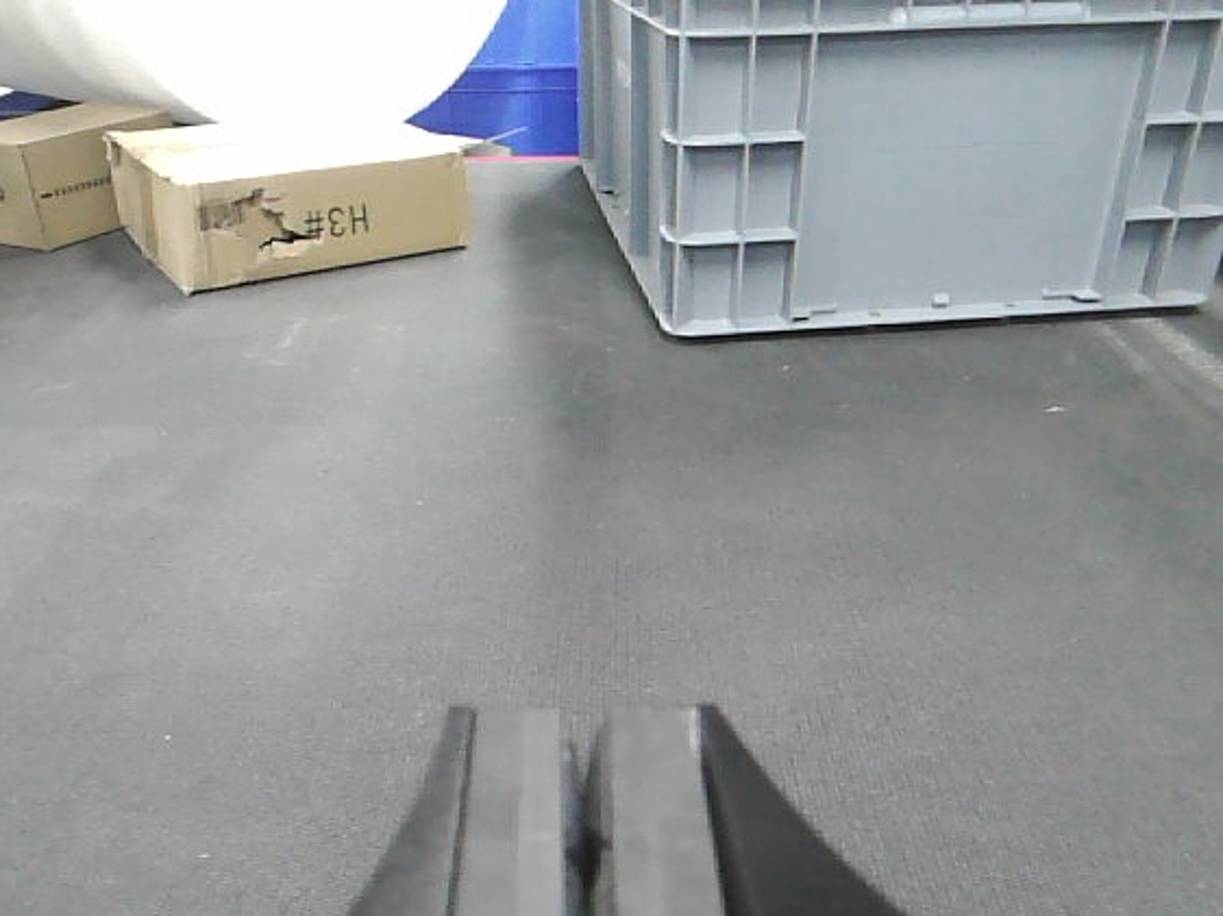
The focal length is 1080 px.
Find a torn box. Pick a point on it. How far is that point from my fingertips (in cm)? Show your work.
Where the fingertips would meet: at (577, 751), depth: about 12.0 cm
Torn box: at (288, 203), depth: about 89.0 cm
Forward = object depth - fingertip depth = 89.0 - 12.0 = 77.0 cm
Right of the fingertips: about -23.7 cm
Down from the fingertips: about -26.0 cm
Straight-line distance = sqrt(forward^2 + right^2 + down^2) = sqrt(77.0^2 + (-23.7)^2 + (-26.0)^2) = 84.7 cm
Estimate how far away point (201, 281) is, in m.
0.878
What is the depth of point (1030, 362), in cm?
72.0
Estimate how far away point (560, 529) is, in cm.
54.5
